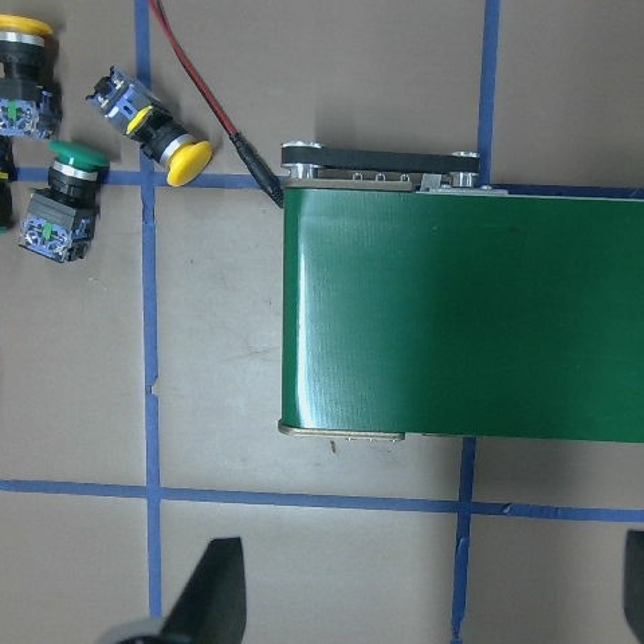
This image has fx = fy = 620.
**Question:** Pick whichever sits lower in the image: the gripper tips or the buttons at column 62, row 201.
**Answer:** the gripper tips

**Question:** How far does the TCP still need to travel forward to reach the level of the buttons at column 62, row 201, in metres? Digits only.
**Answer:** 0.274

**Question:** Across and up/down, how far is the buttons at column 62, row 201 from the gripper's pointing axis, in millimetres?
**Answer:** left: 230; up: 110

